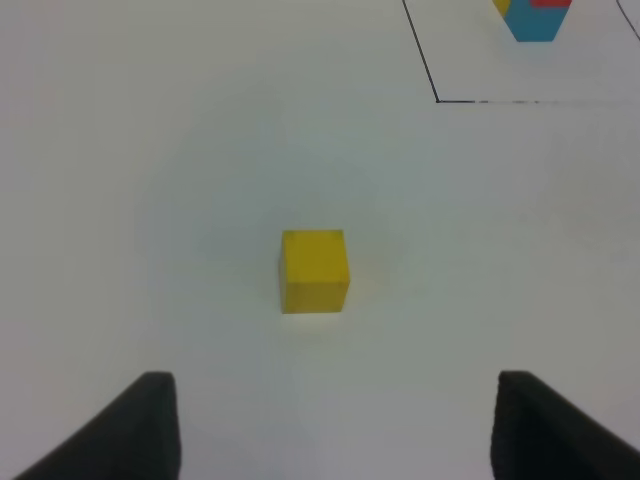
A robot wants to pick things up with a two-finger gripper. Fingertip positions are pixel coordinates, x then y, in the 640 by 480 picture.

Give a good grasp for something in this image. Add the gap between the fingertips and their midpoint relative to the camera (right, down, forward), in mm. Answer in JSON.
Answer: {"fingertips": [[263, 280], [357, 280]], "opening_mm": 61, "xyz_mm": [-5, 28, 394]}

